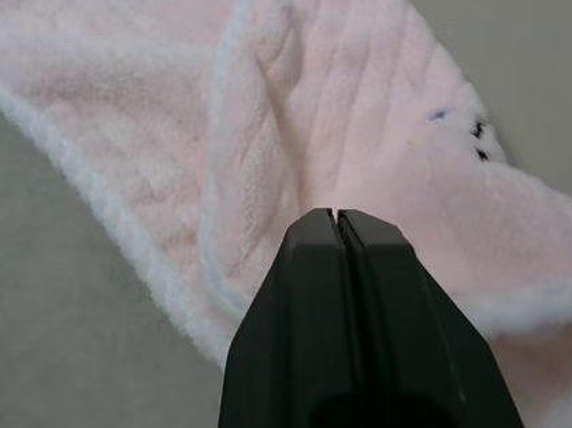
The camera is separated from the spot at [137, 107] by 0.18 metres.
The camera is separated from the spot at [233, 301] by 0.12 metres.
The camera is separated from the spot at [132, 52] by 0.19 metres.
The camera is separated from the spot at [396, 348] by 0.06 metres.
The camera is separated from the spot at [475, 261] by 0.12 metres.
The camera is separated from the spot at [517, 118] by 0.20 metres.
